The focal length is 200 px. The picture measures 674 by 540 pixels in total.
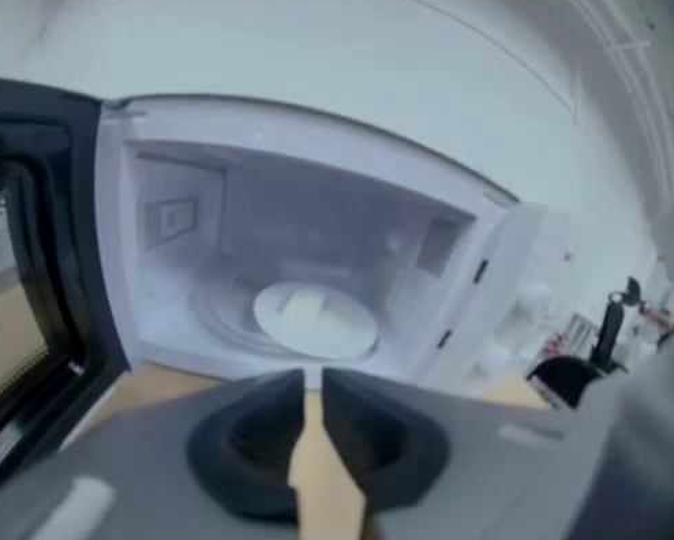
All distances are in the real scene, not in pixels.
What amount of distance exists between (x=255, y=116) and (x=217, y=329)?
7.72 inches

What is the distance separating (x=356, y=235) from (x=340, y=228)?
36mm

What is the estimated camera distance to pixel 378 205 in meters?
0.38

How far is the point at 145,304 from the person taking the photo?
14.5 cm

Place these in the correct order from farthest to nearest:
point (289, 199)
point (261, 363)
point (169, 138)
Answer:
1. point (289, 199)
2. point (261, 363)
3. point (169, 138)

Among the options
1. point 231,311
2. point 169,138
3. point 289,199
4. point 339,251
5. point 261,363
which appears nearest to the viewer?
point 169,138

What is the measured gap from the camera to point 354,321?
0.26 m

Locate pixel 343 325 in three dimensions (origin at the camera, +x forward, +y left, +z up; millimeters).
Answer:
(242, -8, -66)

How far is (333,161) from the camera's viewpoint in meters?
0.12

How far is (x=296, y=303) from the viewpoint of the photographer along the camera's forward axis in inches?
9.52

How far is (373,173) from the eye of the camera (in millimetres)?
129

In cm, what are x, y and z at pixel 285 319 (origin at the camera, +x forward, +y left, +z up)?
(22.0, 5.6, -5.6)

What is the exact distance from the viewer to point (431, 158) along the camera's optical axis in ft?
0.43

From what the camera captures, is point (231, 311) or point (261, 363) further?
point (231, 311)

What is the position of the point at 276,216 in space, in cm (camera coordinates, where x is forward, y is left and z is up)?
(36.8, 11.3, 10.2)

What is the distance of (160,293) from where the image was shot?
0.17 meters

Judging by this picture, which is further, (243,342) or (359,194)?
(359,194)

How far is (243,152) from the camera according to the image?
4.42 inches

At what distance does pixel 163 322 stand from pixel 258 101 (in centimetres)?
21.8

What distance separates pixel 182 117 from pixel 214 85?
0.03 metres

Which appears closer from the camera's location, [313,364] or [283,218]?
[313,364]

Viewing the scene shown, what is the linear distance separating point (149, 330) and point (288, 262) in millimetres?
284
